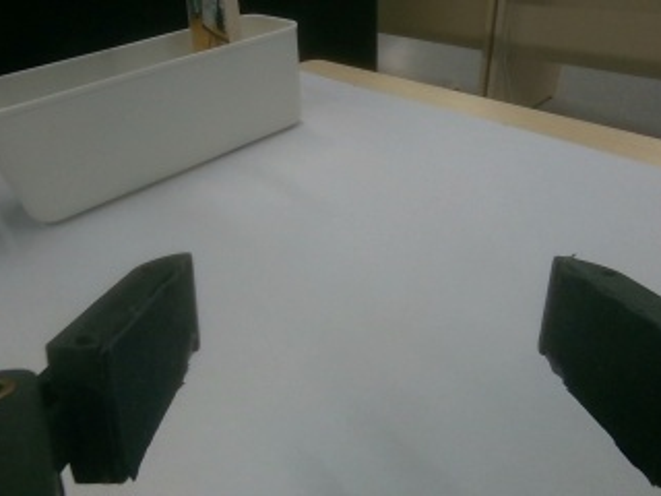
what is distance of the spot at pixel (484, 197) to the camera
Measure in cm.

33.4

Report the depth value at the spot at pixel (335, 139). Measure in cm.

42.9

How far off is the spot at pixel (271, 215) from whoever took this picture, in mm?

338

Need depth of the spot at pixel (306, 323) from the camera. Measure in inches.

9.9

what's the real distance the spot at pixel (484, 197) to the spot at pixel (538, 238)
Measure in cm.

5.7

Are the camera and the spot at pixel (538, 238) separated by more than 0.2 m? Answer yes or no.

yes

